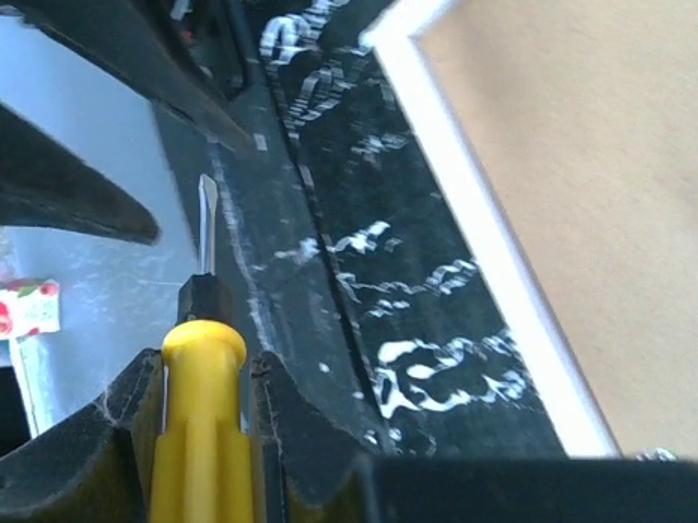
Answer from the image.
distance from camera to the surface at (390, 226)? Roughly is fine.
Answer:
Close to 14 inches.
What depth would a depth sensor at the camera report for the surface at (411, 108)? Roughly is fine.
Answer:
About 13 inches.
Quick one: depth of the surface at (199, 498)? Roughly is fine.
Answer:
Maybe 4 inches.
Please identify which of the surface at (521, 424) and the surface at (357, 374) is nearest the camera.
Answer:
The surface at (521, 424) is closer to the camera.
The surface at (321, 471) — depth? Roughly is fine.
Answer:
That's 3 inches.
